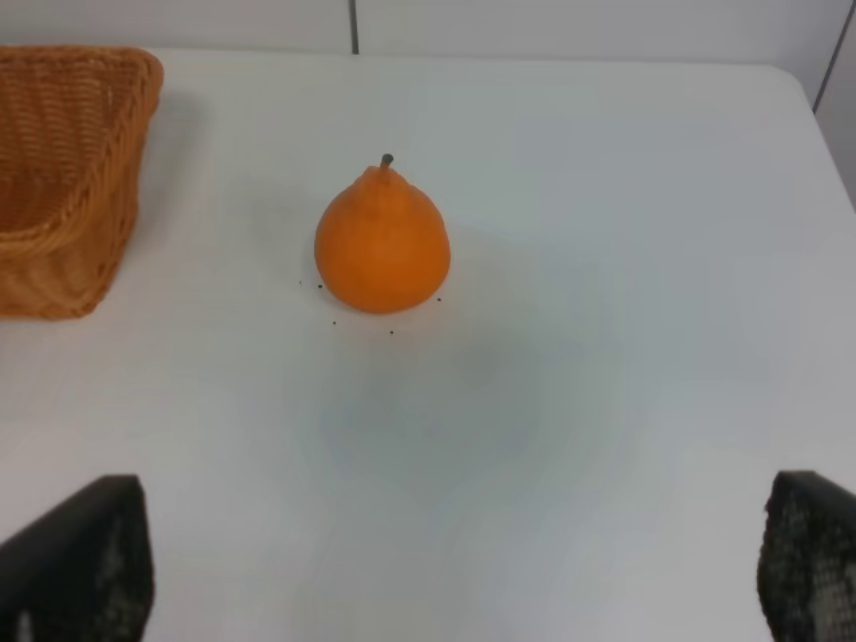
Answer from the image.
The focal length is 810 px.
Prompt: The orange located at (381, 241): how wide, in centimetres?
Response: 8.2 cm

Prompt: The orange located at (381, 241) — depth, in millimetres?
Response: 461 mm

